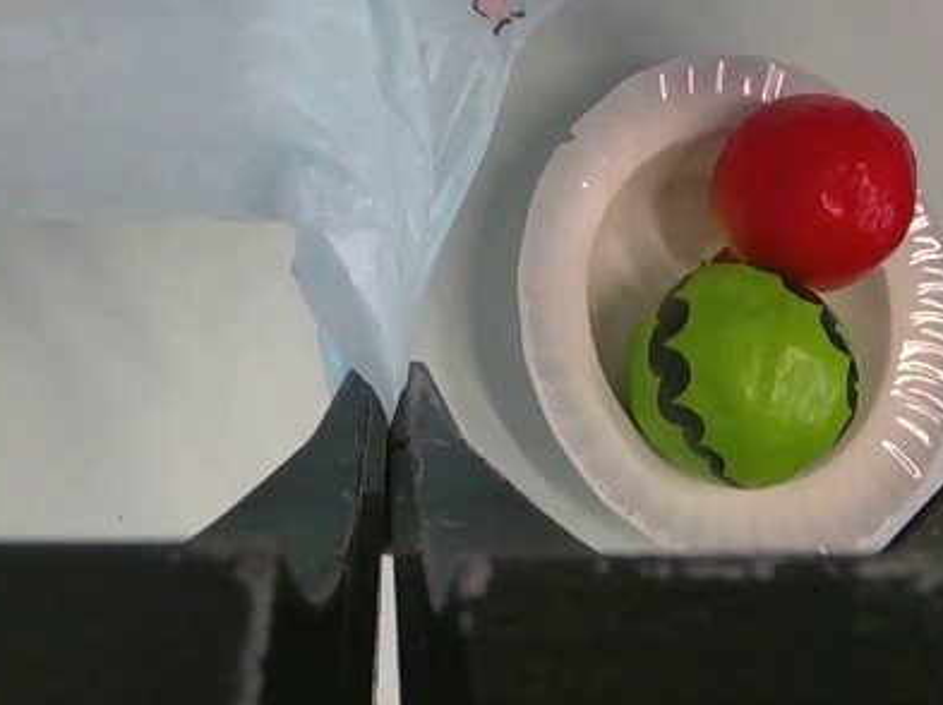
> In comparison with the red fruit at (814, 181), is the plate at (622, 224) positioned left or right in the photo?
Left.
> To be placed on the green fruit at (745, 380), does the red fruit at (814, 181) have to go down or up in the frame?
Down.
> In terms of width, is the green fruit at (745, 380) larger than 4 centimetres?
Yes.
